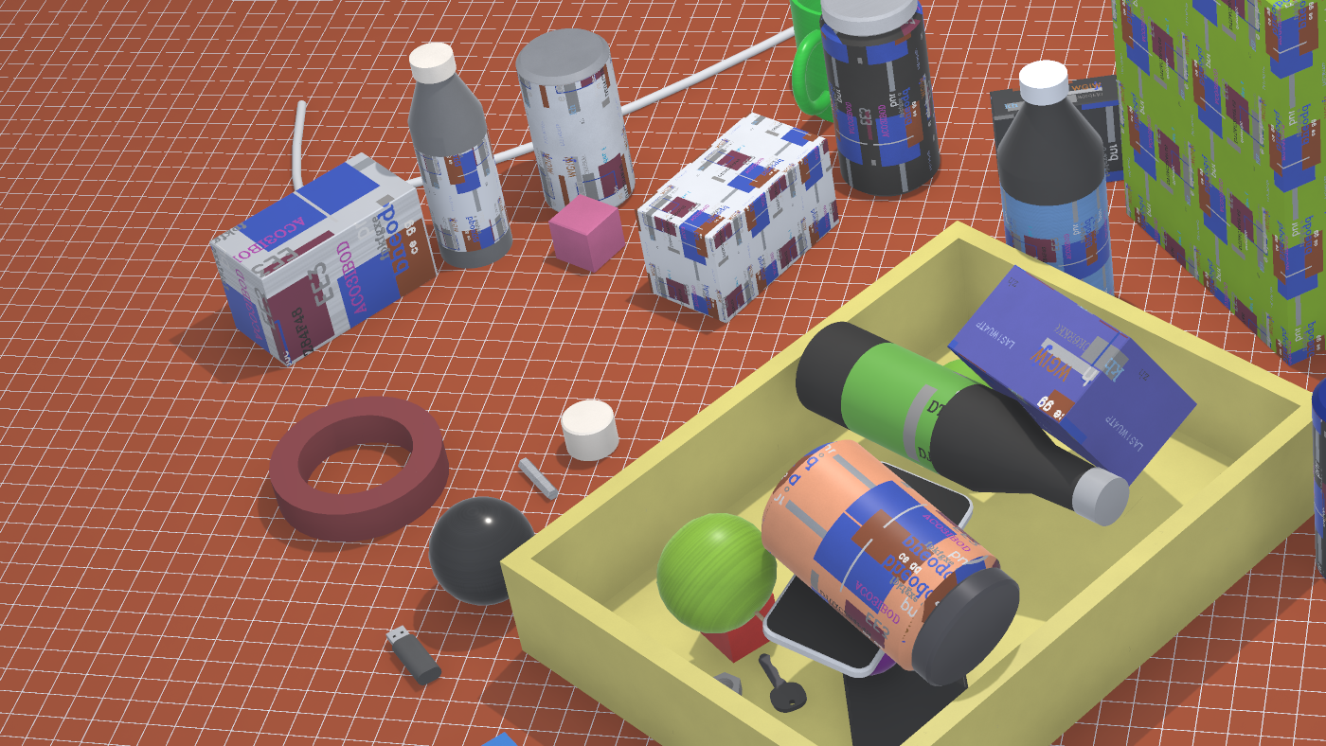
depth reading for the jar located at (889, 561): 173 centimeters.
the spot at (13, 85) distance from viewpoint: 247 centimeters.
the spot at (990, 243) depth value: 201 centimeters.
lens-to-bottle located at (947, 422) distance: 185 centimeters.
